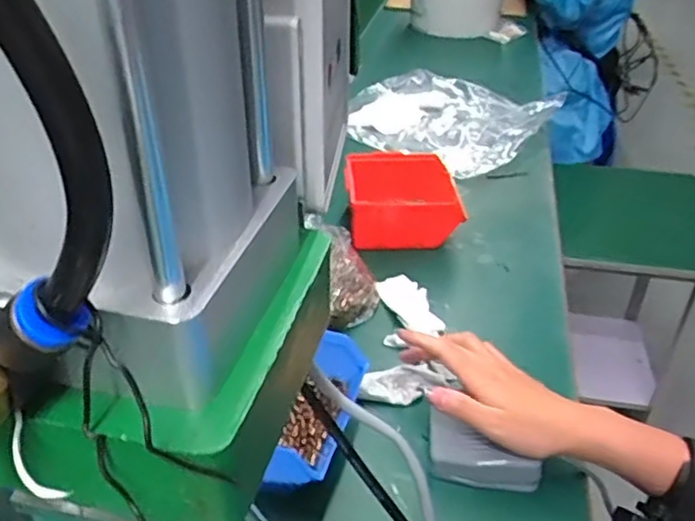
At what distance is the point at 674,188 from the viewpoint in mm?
1324

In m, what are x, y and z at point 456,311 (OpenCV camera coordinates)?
(0.109, 0.051, 0.636)

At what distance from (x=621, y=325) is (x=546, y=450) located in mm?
1235

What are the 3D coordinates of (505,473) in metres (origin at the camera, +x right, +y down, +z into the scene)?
(0.115, 0.156, 0.463)

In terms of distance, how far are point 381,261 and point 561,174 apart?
799 millimetres

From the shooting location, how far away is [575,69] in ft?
5.082

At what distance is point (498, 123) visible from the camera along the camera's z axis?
99.5cm

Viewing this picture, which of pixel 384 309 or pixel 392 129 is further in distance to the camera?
pixel 392 129

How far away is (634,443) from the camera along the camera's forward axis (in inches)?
17.25

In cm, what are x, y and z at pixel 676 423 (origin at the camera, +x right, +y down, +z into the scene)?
(93.3, 46.2, 179.4)

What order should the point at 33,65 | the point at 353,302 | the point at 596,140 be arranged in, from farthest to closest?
the point at 596,140 → the point at 353,302 → the point at 33,65

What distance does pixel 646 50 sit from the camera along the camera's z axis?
5.875ft

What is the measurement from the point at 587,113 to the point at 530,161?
833mm

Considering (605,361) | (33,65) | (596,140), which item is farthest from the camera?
(596,140)

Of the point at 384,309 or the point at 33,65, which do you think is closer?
the point at 33,65

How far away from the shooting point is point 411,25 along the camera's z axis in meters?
1.519

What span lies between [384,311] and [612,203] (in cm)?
87.8

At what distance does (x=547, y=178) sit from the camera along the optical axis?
2.877ft

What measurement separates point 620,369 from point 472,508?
3.801 ft

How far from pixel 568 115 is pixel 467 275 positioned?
1.062 meters

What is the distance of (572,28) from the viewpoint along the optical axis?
57.18 inches

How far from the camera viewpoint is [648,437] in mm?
440

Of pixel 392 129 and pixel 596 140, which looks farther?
pixel 596 140
